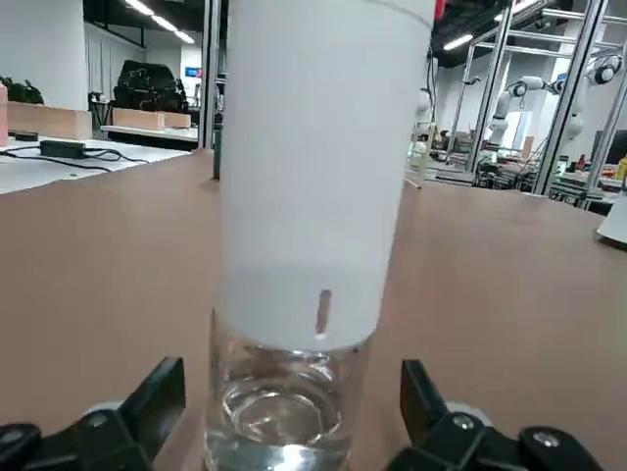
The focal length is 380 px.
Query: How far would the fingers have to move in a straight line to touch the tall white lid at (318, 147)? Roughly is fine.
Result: 9 cm
